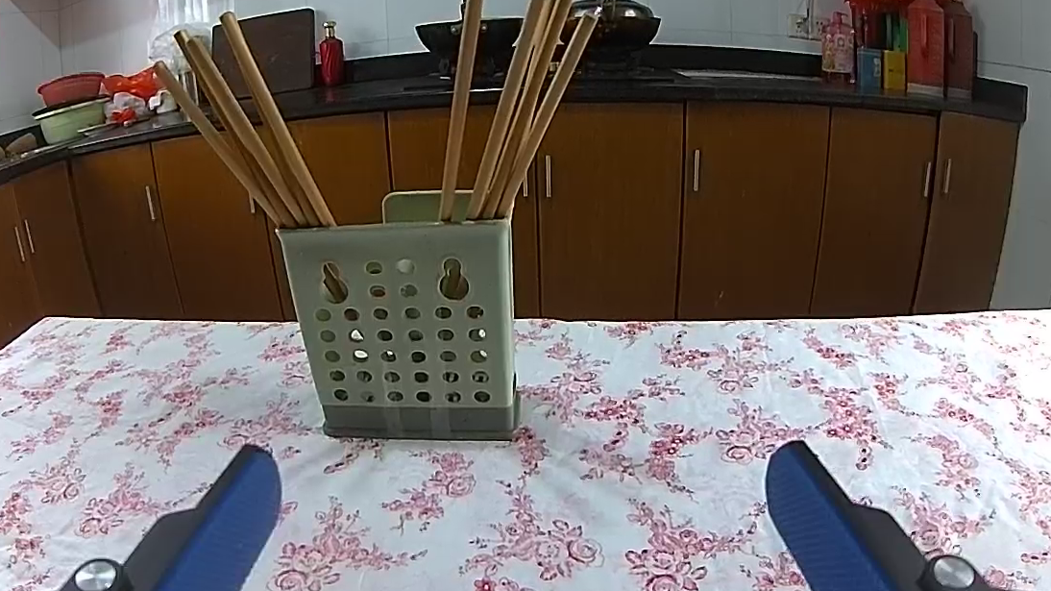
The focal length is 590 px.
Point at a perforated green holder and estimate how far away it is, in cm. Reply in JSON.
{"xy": [402, 305], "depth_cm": 32.0}
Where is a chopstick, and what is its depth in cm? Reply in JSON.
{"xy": [305, 191], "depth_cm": 28.9}
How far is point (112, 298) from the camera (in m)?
1.620
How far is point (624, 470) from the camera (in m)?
0.324
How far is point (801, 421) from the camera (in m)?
0.354
